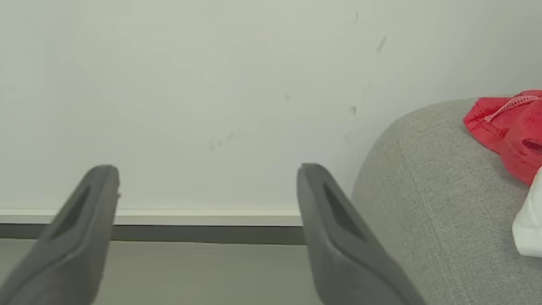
Operator: 50 inches — is the spot at pixel column 244, row 298 closer than that to the camera? True or false?
Robot: true
Operator: camera to the spot at pixel column 377, row 102 distance pls
Robot: around 25.1 inches
Operator: Which sits further from the lens, the spot at pixel column 130, row 250 or the spot at pixel column 201, row 121?
Robot: the spot at pixel column 130, row 250
Operator: Which is closer: the spot at pixel column 167, row 297, the spot at pixel column 97, row 18?
Robot: the spot at pixel column 97, row 18
Operator: Can you tell how far the spot at pixel column 173, row 189 is from the camera?
Robot: around 28.9 inches
Operator: Distance from the spot at pixel column 377, row 102 to the spot at pixel column 130, row 250?
Robot: around 19.5 inches
Operator: I'd like to know the distance between the spot at pixel column 173, row 189 and the spot at pixel column 167, row 297.
Robot: around 6.9 inches
